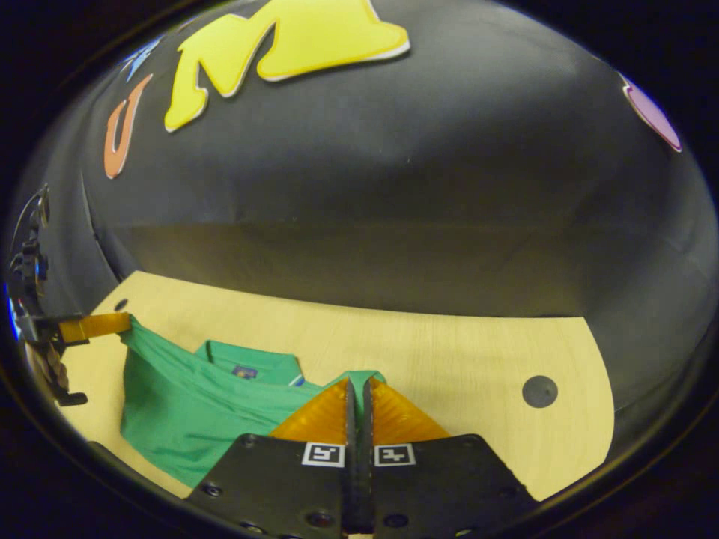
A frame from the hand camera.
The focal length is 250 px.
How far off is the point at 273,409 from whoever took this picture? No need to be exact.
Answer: Looks like 21 centimetres.
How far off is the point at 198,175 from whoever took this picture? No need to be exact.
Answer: Looks like 24 centimetres.
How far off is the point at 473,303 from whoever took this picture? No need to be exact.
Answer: Looks like 29 centimetres.
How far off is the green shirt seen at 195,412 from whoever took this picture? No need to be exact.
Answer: Looks like 19 centimetres.
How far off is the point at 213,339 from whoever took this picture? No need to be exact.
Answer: Looks like 30 centimetres.
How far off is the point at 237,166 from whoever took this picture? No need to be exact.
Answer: Looks like 22 centimetres.
